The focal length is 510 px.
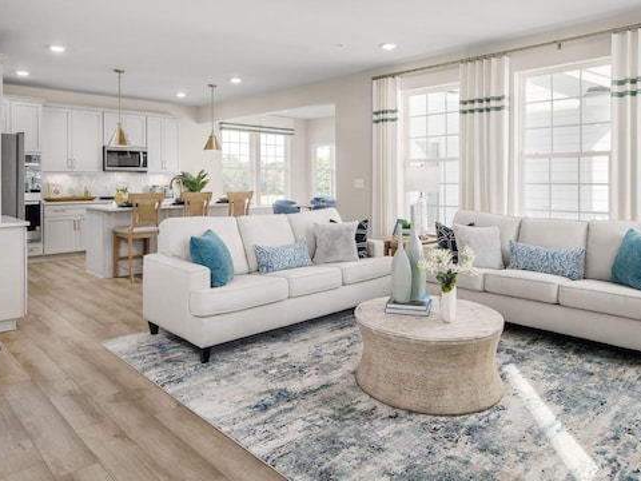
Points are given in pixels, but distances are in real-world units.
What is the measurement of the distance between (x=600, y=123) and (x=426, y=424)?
12.3 ft

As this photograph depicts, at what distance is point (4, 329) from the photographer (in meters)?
4.12

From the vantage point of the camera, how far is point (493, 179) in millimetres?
5396

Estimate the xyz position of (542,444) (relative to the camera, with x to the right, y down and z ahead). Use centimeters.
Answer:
(102, 94, 239)

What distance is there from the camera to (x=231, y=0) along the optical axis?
4125 millimetres

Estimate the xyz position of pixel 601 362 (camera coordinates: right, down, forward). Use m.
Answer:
(1.90, 0.83, 3.51)

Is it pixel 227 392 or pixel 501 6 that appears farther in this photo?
pixel 501 6

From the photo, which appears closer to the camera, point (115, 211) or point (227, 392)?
point (227, 392)

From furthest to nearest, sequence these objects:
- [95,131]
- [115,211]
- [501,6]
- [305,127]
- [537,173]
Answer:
1. [305,127]
2. [95,131]
3. [115,211]
4. [537,173]
5. [501,6]

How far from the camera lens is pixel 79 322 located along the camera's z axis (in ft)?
14.4

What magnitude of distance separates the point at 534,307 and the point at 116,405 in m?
3.03

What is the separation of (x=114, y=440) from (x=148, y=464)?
1.00ft

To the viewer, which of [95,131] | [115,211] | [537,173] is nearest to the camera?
[537,173]

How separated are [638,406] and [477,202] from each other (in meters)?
3.03

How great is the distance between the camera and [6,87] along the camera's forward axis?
7.48 metres

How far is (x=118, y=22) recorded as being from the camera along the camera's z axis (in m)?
4.64

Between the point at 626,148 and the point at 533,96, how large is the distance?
1.16m

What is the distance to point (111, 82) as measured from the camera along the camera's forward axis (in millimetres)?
7386

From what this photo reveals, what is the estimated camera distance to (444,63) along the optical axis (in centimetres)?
583

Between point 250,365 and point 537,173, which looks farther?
point 537,173

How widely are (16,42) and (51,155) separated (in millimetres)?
2952

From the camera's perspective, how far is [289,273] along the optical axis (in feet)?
13.5

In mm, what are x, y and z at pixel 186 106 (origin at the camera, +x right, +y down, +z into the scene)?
(-2530, -2527, 9583)
